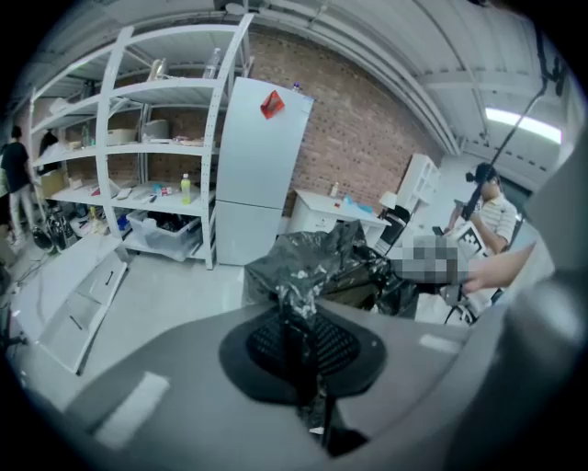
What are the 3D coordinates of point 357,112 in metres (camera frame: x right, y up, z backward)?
(0.752, 1.568, -1.432)

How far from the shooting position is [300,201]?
1.555m

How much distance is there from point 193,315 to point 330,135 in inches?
90.20

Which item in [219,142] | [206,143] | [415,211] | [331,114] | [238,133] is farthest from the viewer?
[415,211]

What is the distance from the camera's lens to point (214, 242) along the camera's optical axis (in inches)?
53.97

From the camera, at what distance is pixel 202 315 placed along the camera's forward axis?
838mm

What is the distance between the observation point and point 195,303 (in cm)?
88.9

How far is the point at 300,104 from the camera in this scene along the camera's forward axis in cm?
75.6

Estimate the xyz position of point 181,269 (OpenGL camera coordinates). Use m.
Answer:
(-1.147, -0.372, -1.074)

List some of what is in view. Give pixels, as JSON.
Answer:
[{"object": "bag", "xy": [299, 299]}]

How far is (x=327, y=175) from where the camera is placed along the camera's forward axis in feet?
5.878

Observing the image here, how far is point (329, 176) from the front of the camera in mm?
1807

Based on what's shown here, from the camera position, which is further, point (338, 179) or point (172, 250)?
point (338, 179)

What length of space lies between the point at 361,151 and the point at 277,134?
145.3cm

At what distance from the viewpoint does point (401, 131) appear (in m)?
1.719

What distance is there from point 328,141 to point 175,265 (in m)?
2.206

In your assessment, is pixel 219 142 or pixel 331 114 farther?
pixel 331 114

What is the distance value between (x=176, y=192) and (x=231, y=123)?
0.813 meters
